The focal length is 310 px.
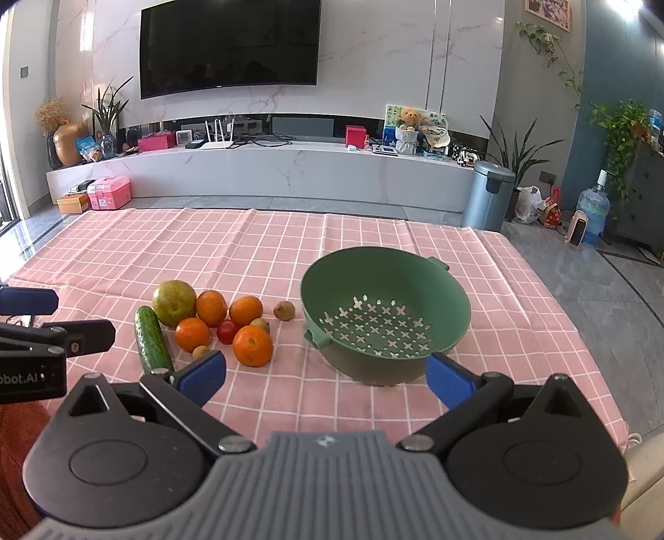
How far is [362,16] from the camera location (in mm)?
1342

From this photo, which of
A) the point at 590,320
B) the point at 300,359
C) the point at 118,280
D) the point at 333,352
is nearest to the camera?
the point at 333,352

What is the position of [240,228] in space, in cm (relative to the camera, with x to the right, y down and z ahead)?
(-17.9, -10.4, 61.0)

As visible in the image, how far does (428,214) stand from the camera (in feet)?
5.759

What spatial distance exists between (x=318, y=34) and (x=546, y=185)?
1928 mm

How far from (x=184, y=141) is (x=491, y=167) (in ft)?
6.342

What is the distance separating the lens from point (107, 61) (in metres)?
1.408

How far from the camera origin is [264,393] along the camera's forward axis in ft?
1.034

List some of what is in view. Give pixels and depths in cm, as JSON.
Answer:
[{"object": "colander", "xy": [386, 316], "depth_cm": 42.5}]

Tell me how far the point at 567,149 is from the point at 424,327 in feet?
7.754

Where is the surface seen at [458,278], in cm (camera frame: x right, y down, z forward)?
(22.4, -0.2, 51.0)

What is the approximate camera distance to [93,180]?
5.701 feet

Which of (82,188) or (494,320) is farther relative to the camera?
(82,188)

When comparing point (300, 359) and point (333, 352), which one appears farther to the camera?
point (300, 359)

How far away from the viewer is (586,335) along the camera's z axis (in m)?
0.955

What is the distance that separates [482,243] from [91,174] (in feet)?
8.133

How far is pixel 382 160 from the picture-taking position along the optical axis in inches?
65.92

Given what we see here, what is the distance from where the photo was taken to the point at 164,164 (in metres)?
1.704
